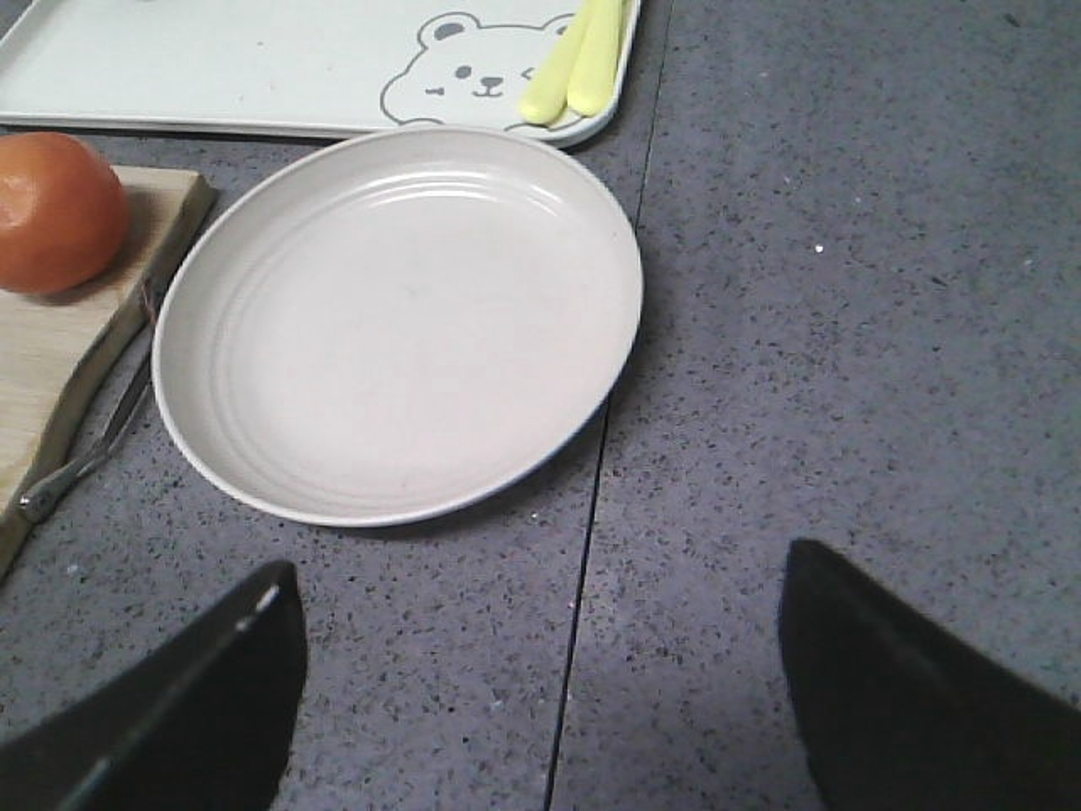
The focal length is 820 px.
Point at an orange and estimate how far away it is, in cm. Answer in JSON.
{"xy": [56, 212], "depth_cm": 34.3}
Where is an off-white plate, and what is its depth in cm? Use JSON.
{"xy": [399, 321], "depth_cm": 34.9}
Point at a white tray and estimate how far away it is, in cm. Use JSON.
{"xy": [220, 65], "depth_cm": 46.8}
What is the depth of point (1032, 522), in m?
0.27
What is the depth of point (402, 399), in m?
0.33
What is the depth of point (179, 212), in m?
0.39
